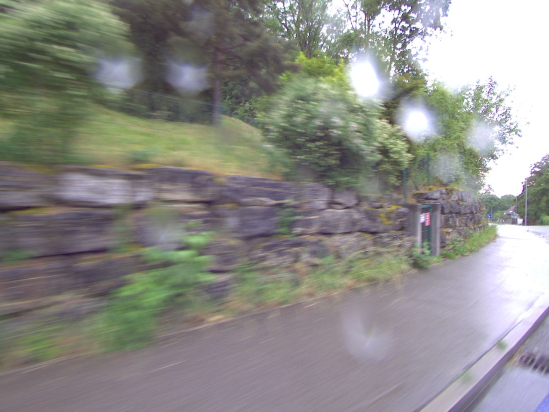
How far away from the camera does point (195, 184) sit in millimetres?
4625

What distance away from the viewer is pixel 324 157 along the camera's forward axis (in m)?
6.32

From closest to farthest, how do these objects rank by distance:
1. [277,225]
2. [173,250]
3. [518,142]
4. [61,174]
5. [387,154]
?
1. [61,174]
2. [173,250]
3. [277,225]
4. [387,154]
5. [518,142]

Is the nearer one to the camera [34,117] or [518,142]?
[34,117]

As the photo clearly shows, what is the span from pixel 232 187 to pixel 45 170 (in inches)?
87.0

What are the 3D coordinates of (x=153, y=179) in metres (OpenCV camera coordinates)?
(-1.39, -0.29, 4.25)

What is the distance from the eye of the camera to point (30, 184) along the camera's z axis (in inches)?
134

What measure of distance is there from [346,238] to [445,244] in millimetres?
4592

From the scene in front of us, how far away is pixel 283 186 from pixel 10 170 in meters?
3.51

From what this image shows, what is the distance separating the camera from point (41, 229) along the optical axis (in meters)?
3.37

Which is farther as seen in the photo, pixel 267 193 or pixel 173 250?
pixel 267 193

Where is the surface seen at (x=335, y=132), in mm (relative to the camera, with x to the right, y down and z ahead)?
(995, -1150, 6096)

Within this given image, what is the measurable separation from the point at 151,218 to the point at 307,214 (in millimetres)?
2620

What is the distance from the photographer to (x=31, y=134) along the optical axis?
3836 mm

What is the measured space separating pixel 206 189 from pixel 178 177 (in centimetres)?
39

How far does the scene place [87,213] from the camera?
143 inches

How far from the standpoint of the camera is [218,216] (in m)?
4.83

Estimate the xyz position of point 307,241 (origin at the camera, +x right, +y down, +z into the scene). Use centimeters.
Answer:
(49, 50, 549)

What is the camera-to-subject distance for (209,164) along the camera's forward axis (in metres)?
5.10

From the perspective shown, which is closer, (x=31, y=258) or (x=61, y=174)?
(x=31, y=258)

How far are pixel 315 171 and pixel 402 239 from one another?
1.99m

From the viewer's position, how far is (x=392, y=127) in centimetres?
864

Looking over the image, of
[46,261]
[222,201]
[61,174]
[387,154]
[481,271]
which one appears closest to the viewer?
[46,261]
